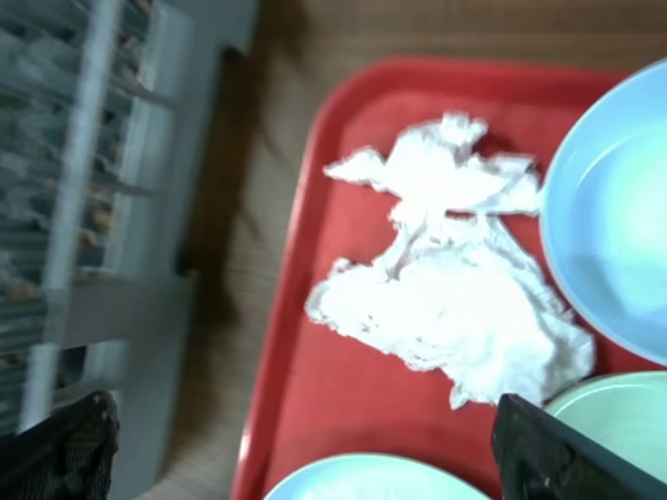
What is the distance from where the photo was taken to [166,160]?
0.251 meters

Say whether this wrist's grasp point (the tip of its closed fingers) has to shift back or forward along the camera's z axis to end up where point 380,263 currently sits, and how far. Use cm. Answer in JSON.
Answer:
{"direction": "forward", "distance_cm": 14.9}

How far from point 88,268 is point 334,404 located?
157mm

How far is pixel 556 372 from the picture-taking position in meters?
0.215

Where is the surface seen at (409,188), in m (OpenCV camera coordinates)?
(0.037, -0.031, 0.226)

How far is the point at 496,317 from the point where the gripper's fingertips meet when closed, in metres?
0.152

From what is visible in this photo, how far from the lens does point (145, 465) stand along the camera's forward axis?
296 mm

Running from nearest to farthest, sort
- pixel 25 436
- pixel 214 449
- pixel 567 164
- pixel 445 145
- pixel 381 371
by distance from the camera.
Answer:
pixel 25 436 < pixel 567 164 < pixel 445 145 < pixel 381 371 < pixel 214 449

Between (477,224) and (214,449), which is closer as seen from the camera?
(477,224)

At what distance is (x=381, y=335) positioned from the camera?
0.807 feet

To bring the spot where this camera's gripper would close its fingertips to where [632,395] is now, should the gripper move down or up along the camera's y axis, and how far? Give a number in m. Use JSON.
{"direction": "down", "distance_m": 0.032}

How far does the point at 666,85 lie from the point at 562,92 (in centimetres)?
4.9

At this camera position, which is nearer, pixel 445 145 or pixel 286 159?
pixel 445 145

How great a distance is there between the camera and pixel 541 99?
0.759 feet

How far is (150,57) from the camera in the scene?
23.5 centimetres

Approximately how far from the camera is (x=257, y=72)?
0.288 m

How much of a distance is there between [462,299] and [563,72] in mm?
117

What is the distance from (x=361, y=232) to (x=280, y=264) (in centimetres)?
5.6

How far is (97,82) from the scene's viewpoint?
0.664 ft

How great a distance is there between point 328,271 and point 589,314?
0.135m

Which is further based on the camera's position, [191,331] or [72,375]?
[191,331]

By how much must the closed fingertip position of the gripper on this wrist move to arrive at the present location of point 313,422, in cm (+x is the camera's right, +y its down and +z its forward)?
(-0.6, 7.0, 17.8)

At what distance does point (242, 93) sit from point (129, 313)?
0.155 meters

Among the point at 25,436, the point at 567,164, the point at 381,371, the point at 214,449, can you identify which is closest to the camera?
the point at 25,436

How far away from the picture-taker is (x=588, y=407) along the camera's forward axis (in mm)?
219

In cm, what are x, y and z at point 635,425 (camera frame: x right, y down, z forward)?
(14.0, 8.2, 21.7)

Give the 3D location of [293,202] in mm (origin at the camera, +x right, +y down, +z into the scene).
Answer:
(-25, -30, 279)
